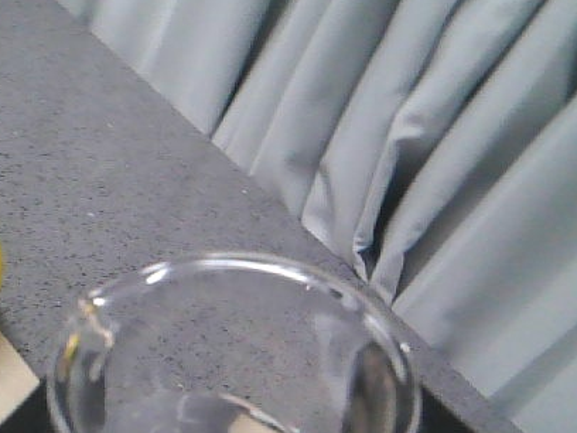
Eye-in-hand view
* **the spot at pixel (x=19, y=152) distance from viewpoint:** 504 millimetres.
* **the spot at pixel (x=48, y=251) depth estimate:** 442 millimetres.
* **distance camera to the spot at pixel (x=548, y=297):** 558 millimetres.
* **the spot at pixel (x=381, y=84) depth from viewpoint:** 546 millimetres.
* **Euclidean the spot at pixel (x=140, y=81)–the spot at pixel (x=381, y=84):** 263 millimetres.
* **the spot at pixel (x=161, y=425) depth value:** 121 millimetres.
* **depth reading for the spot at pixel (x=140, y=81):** 686 millimetres.
